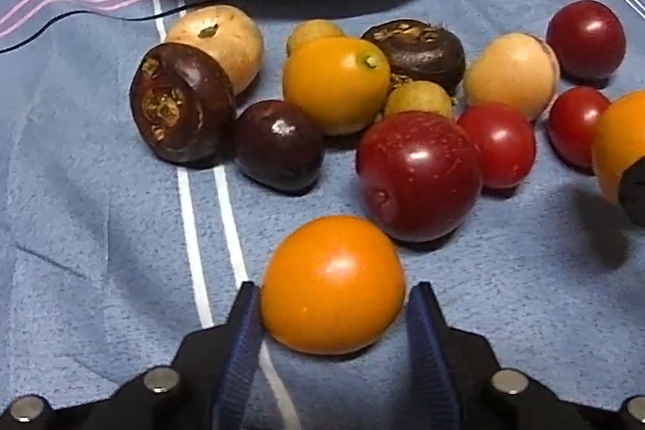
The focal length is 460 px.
### Were the wrist camera rolled upside down about its lens axis, would the mandarin at (331, 290) show up to the left or right of the tan round fruit at (515, 73)?
Right.

### If the lens is focused on the mandarin at (331, 290), should I tell the photographer to turn the focus nearer or farther to sharpen the tan round fruit at (515, 73)?
Farther.

### Which horizontal direction in the image must a gripper holding the tan round fruit at (515, 73) go to deliver it to the mandarin at (331, 290), right or left?
Left.

### A robot must reject the incorrect claim about distance to the camera. Which does it reject: the tan round fruit at (515, 73) is nearer or the mandarin at (331, 290) is nearer?
The tan round fruit is nearer.

### Reading the image from its top edge downward, does the tan round fruit at (515, 73) come after the mandarin at (331, 290)?
No.

